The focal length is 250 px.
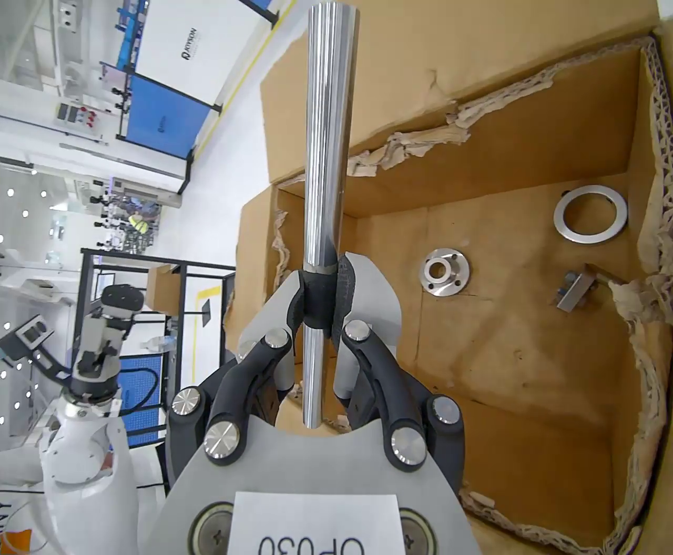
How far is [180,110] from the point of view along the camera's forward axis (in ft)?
10.830

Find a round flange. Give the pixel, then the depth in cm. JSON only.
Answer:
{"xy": [443, 271], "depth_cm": 29.0}

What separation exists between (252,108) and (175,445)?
303.6 centimetres

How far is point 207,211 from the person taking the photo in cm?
322.8

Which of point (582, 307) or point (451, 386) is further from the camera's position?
point (451, 386)

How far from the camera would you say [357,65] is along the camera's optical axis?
0.187 metres

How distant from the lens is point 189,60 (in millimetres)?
2672

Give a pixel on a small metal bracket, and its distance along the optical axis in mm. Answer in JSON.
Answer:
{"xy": [575, 289], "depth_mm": 193}

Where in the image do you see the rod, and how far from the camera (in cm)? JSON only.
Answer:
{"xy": [329, 131], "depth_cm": 8.3}

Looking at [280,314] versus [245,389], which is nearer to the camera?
[245,389]

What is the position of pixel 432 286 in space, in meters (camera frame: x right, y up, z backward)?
(0.130, -0.024, -0.295)

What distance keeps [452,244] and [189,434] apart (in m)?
0.300

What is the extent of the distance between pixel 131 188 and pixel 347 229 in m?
4.938

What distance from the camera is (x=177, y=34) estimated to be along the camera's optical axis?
94.96 inches

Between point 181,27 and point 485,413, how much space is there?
363.1 cm

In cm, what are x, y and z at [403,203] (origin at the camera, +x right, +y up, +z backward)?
(10.1, 7.9, -31.1)

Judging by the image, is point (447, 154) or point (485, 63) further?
point (447, 154)

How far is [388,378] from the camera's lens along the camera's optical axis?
7.2 cm

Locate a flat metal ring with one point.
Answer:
[563, 217]

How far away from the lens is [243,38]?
2.505m

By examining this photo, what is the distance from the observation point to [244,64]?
9.043ft
